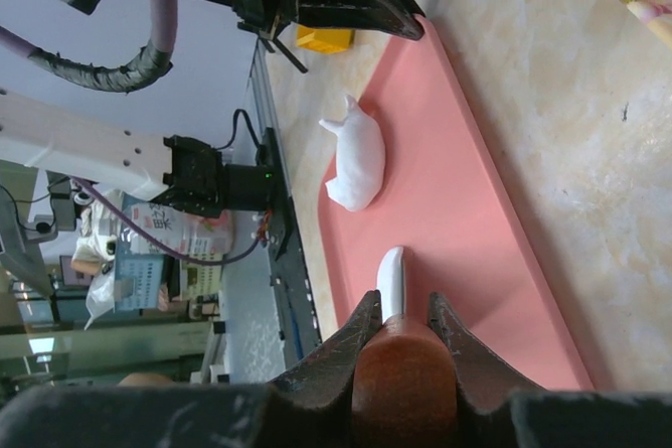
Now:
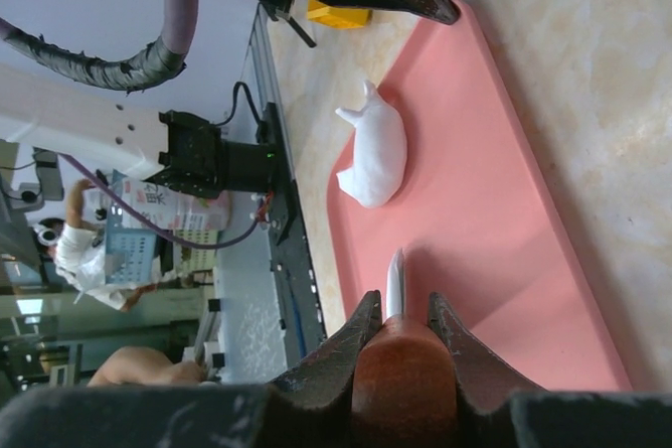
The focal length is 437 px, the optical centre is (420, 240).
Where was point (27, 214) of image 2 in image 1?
[42, 246]
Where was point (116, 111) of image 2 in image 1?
[124, 136]
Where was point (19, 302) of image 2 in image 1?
[31, 341]
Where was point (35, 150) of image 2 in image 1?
[50, 181]
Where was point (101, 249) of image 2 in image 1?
[110, 275]
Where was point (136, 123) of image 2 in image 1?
[142, 147]
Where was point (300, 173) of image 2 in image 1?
[295, 190]
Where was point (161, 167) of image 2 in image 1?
[165, 187]
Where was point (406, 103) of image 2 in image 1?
[384, 113]
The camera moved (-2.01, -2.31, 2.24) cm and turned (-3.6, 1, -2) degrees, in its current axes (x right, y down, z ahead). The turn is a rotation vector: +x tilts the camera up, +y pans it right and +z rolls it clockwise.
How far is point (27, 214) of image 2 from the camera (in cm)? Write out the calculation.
Match in image 1: (42, 246)
Lens distortion: small
With the camera's turn undone = (42, 246) rotated by (3.6, -1, 2) degrees = (28, 205)
Disparity in y = 205 - 214 = -9 px, too small to triangulate
Estimated depth ≈ 89.1 cm
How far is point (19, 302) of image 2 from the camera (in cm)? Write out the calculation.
Match in image 1: (31, 341)
Lens distortion: small
With the camera's turn undone = (31, 341) rotated by (3.6, -1, 2) degrees = (19, 300)
Disparity in y = 300 - 302 = -2 px, too small to triangulate
Estimated depth ≈ 419.8 cm
